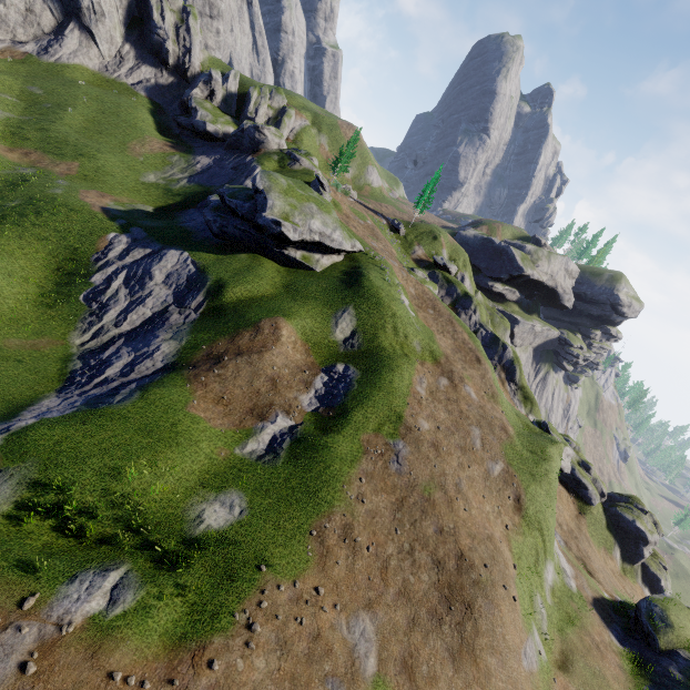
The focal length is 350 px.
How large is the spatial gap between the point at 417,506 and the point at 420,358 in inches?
582

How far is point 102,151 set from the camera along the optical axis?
44.8m

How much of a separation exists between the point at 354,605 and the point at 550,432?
26.5 meters

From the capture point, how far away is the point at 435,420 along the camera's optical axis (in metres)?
25.9

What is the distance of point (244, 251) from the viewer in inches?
1407

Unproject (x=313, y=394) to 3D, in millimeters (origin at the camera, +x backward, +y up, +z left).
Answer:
(-25250, -3508, 2224)

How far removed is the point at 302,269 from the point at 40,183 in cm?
2770

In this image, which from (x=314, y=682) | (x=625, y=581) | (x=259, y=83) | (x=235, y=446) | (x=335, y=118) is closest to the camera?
(x=314, y=682)

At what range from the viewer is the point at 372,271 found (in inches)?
1444

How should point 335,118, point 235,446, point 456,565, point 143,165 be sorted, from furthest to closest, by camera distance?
point 335,118, point 143,165, point 235,446, point 456,565

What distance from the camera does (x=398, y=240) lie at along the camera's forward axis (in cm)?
5712

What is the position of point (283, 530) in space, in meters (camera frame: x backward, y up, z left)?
(-16.44, -8.59, 2.83)

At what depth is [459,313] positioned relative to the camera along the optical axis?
4976 centimetres

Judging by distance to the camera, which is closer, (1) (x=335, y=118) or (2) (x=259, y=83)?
(2) (x=259, y=83)

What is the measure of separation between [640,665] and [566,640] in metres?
6.52

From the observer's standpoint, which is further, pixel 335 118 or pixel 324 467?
pixel 335 118

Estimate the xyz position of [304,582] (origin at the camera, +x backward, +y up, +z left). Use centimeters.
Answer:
(-1498, -1002, 169)

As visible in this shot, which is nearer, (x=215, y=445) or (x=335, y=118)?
(x=215, y=445)

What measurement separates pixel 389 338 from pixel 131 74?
207 ft

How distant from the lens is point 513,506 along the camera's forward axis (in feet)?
78.2

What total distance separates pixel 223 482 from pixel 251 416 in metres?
5.10

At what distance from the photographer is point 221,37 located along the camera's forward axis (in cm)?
7894

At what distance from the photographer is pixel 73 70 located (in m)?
52.5
